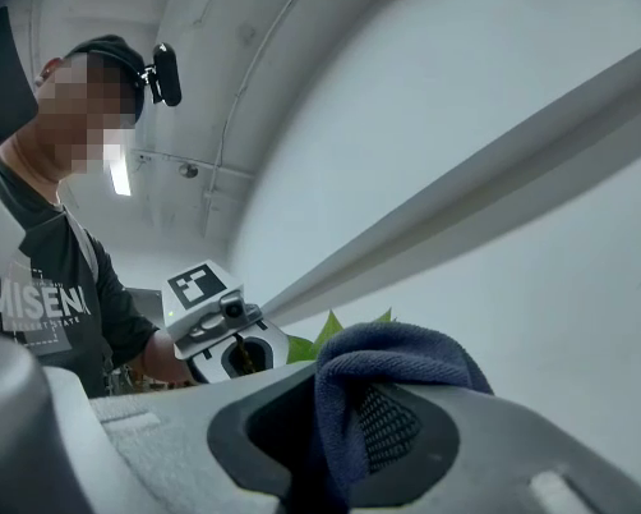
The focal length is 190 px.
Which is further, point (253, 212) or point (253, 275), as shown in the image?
point (253, 212)

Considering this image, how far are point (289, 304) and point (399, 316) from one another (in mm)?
918

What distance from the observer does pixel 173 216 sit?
9.210ft

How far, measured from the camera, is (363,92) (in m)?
0.707

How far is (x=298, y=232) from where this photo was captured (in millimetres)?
1007

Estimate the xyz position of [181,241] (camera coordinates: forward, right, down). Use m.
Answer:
(3.072, -2.436, -0.301)

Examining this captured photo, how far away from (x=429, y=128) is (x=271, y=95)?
1.704 metres

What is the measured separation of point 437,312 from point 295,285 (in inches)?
28.51

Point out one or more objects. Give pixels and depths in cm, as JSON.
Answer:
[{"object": "cloth", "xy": [384, 367], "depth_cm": 7.1}]

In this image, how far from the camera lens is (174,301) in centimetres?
17.3

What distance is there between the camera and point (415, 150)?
1.525 feet

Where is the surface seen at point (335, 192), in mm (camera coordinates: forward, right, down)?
(768, 57, -264)

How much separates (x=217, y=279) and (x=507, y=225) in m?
0.629

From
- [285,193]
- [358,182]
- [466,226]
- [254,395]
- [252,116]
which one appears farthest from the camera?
[252,116]

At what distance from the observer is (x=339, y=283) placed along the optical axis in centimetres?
92.6

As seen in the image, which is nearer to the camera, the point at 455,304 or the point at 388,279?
the point at 455,304

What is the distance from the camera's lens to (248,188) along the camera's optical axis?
243.6cm

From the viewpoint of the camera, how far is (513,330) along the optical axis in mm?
319
